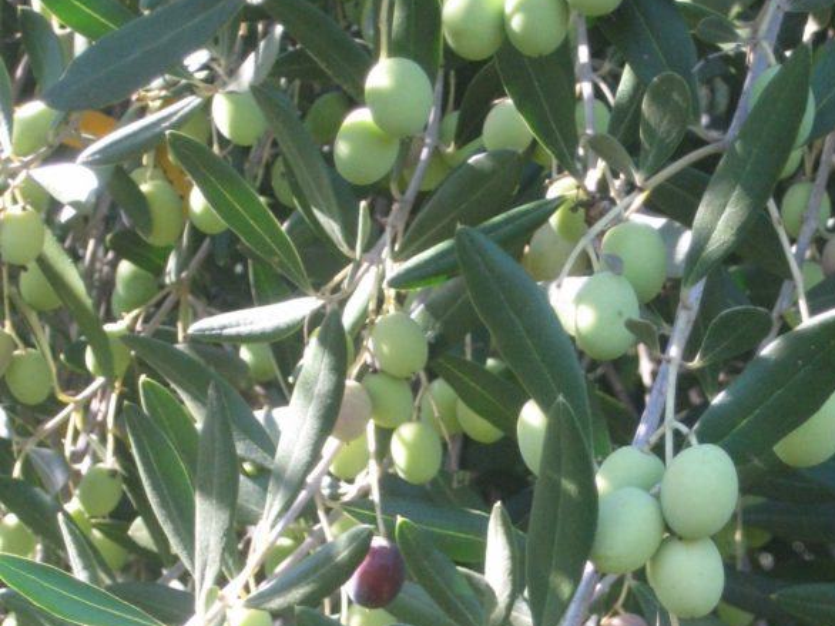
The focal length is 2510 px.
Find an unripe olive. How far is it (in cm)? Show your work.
Position in the image: (700, 491)
Edges: (686, 539), (711, 444)
Span in the image = √((711 − 686)² + (539 − 444)²) = 98 px
Actual span ≈ 2.0 cm
Distance from the camera = focal length × actual span / span in the image = 2510 × 2.0 / 98 = 51.2 cm
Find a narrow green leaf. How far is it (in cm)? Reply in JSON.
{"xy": [559, 518], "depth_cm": 52.3}
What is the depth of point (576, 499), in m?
0.519
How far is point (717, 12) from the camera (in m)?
0.643
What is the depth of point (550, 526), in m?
0.526
